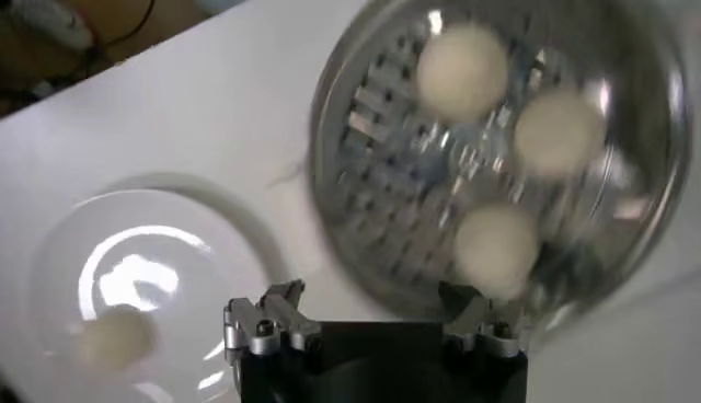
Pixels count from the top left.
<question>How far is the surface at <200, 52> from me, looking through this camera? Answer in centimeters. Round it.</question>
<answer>44cm</answer>
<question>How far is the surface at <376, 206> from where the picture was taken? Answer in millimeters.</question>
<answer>334mm</answer>
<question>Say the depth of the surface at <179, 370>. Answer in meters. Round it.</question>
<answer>0.52m</answer>
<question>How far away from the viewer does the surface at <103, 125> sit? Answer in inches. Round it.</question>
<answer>18in</answer>
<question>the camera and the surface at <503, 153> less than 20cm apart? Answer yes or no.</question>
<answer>no</answer>
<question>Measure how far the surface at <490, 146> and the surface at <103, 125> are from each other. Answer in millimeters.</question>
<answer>458mm</answer>
